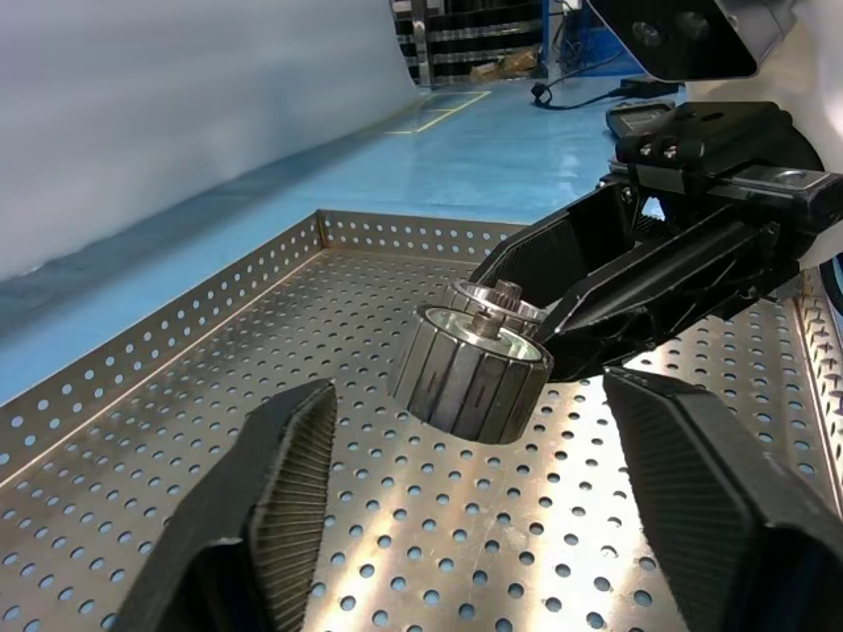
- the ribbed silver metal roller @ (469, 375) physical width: 3.0 centimeters
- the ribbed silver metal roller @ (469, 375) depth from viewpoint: 10.8 centimeters
